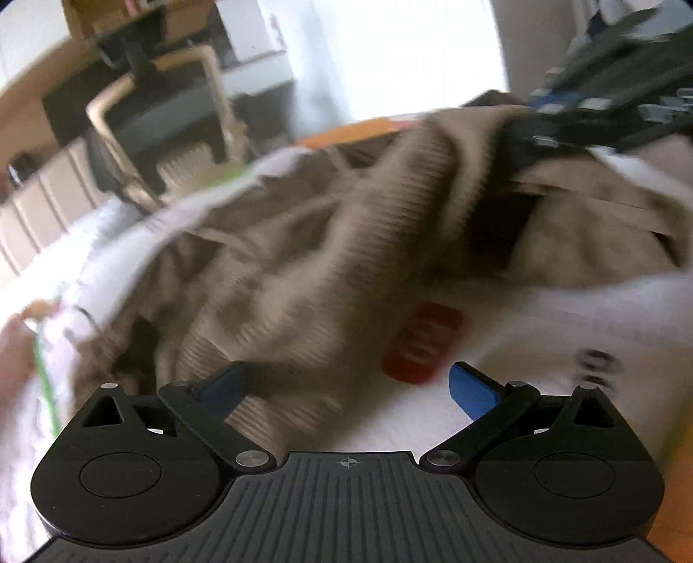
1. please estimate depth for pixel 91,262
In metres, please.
Maybe 0.395 metres.
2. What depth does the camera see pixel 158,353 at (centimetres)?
The camera is 19.2 centimetres from pixel 158,353.
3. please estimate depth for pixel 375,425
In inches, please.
Close to 5.5 inches.
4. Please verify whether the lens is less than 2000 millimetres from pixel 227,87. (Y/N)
Y
